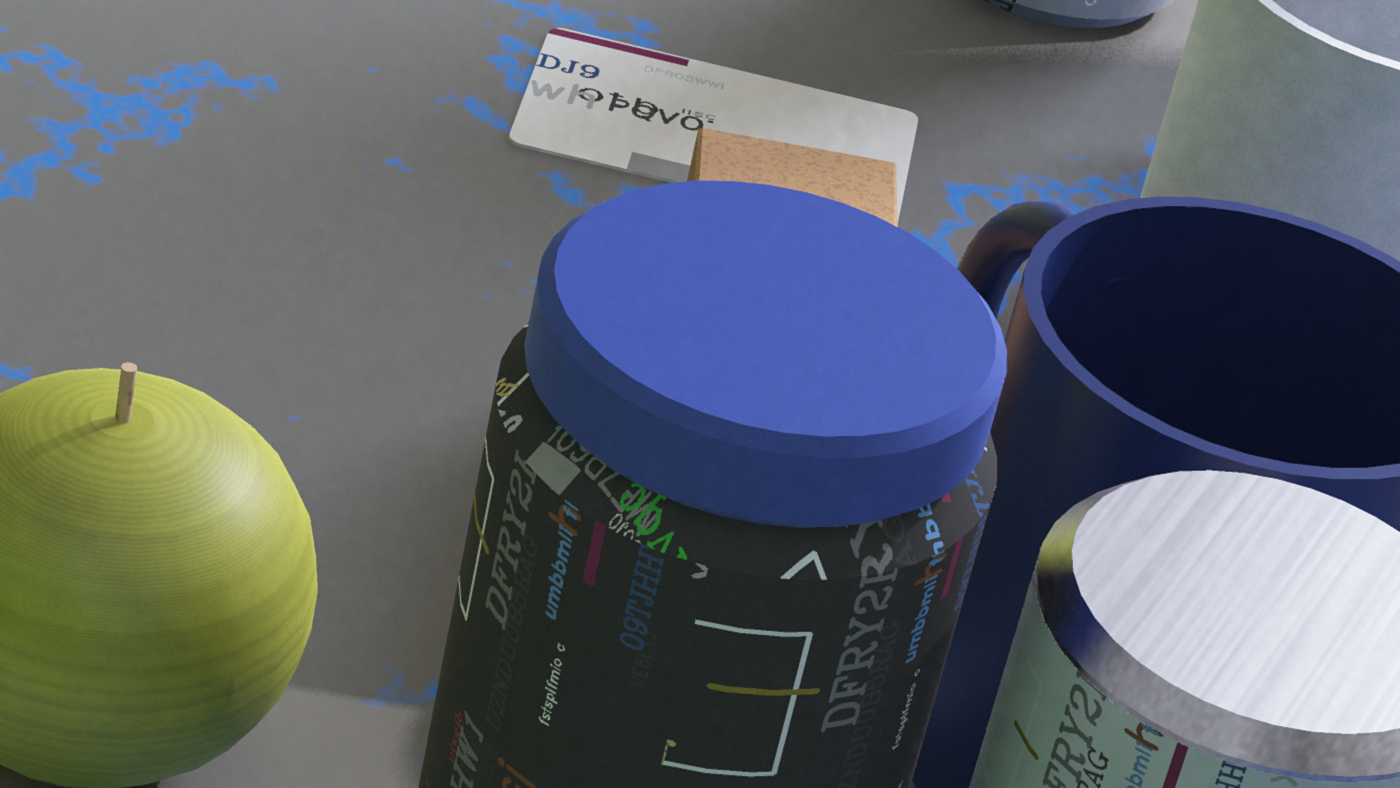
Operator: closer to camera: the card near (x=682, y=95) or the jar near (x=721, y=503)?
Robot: jar
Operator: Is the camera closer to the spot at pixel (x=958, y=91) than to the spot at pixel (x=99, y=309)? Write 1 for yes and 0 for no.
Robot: 0
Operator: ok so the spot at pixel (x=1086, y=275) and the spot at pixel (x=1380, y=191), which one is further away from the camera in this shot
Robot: spot at pixel (x=1380, y=191)
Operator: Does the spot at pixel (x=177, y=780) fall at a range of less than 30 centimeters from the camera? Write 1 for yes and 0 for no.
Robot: 0
